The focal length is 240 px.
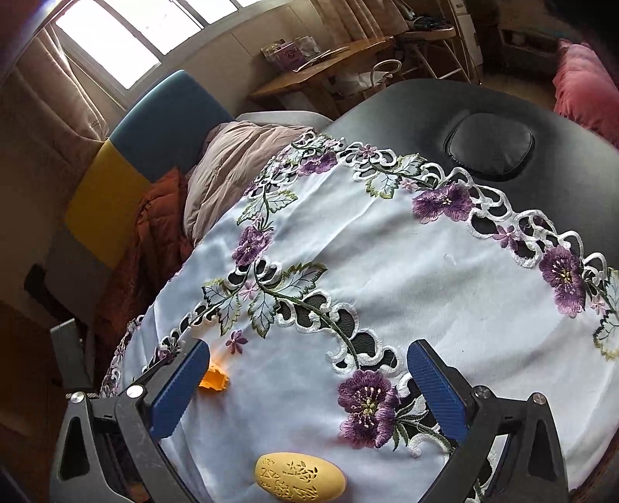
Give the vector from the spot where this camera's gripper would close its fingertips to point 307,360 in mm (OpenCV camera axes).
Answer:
(-1, 38, 59)

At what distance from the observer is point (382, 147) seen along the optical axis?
0.266m

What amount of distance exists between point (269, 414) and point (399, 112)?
16.84 inches

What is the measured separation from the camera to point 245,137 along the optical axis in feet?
1.494

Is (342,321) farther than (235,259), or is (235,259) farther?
(235,259)

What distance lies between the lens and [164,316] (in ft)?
1.069

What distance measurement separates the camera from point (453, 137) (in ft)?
0.731

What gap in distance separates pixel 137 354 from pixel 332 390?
1.207 ft

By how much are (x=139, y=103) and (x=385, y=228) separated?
0.927 meters

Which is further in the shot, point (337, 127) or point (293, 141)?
point (293, 141)

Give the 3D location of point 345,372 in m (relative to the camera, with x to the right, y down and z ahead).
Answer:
(0.028, 0.076, 0.167)

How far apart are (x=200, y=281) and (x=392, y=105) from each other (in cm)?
41.8

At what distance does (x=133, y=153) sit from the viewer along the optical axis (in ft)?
1.919

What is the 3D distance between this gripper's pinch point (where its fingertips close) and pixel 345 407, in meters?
0.073

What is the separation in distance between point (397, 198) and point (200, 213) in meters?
0.420

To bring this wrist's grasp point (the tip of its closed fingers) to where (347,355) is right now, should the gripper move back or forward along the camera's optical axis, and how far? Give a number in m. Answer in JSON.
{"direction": "forward", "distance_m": 0.045}

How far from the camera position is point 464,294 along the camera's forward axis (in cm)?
14.7

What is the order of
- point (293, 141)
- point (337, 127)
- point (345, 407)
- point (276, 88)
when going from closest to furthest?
point (345, 407) < point (337, 127) < point (293, 141) < point (276, 88)

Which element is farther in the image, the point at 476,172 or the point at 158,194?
the point at 158,194

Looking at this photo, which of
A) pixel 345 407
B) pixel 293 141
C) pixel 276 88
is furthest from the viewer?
pixel 276 88

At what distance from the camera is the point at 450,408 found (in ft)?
0.204

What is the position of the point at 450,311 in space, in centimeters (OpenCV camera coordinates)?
(10.3, 2.9, 14.8)

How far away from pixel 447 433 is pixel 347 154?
31.4cm

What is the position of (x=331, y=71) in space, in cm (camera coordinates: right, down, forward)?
(7.5, -62.8, 54.9)

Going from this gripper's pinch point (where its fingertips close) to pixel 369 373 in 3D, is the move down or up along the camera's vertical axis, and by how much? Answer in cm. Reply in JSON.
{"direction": "down", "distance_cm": 3.8}

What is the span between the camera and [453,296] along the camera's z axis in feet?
0.497

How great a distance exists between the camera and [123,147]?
558 millimetres
